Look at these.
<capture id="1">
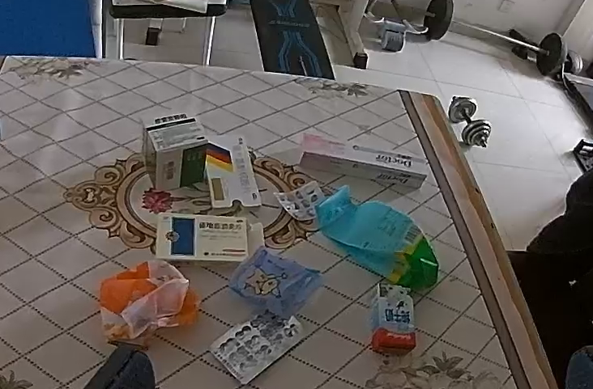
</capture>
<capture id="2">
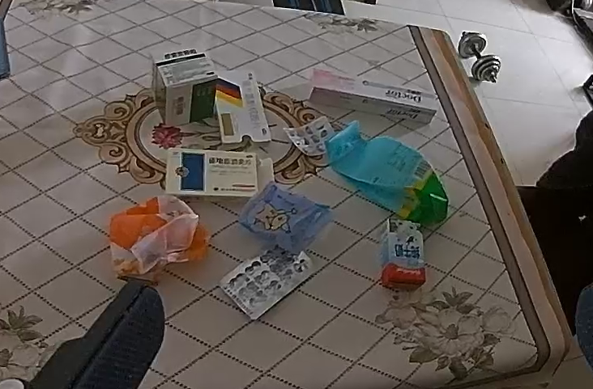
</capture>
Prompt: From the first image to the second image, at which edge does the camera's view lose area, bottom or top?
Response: top

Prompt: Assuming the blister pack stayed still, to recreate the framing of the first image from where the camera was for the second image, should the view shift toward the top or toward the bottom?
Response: toward the top

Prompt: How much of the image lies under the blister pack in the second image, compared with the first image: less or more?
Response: more

